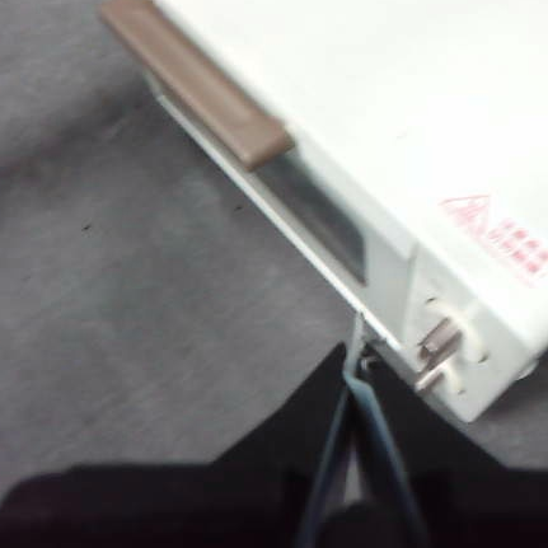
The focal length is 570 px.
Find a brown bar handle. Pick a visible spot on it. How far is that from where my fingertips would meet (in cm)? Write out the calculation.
Where the fingertips would meet: pixel (355, 356), depth ≈ 13.4 cm
Brown bar handle: pixel (253, 134), depth ≈ 26.1 cm
Ahead = object depth - fingertip depth = 26.1 - 13.4 = 12.7 cm
Right of the fingertips ≈ -4.6 cm
Down from the fingertips ≈ -7.7 cm
Distance = sqrt(ahead^2 + right^2 + down^2) = sqrt(12.7^2 + (-4.6)^2 + (-7.7)^2) = 15.5 cm
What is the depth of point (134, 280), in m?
0.44
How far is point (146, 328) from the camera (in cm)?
42.0
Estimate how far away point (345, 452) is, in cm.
10.9
